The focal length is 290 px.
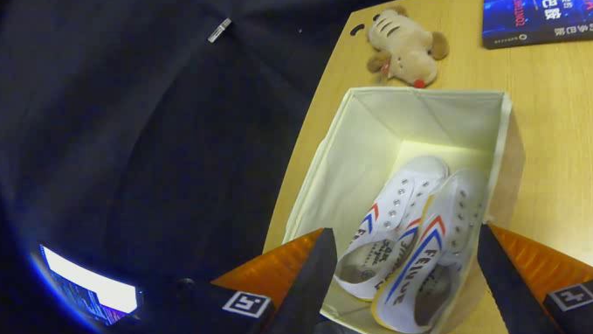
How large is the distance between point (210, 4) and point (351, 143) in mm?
863

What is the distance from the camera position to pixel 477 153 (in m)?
0.34

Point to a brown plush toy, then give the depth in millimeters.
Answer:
[404, 47], 443 millimeters

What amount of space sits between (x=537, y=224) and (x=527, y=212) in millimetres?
23

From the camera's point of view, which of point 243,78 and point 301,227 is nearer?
point 301,227

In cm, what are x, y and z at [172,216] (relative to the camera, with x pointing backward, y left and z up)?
(-89.0, 43.2, -19.9)

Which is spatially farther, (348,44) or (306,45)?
(306,45)

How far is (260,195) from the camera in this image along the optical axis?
1050 millimetres

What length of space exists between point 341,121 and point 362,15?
0.61m

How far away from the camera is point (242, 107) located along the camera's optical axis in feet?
3.27

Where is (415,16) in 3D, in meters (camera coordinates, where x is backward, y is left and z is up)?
(-0.560, -0.264, 0.420)

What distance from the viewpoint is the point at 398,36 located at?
0.46 m

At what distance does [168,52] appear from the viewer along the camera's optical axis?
2.700 feet

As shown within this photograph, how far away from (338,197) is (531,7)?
1.571 feet

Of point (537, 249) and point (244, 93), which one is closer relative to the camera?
point (537, 249)

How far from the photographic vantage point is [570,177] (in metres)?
0.23

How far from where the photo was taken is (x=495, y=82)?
357 mm

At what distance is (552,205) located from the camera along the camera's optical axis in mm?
246

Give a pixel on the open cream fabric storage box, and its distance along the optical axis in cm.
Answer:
(483,121), 25.5 cm

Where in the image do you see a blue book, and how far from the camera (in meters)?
(553,8), 0.247 meters
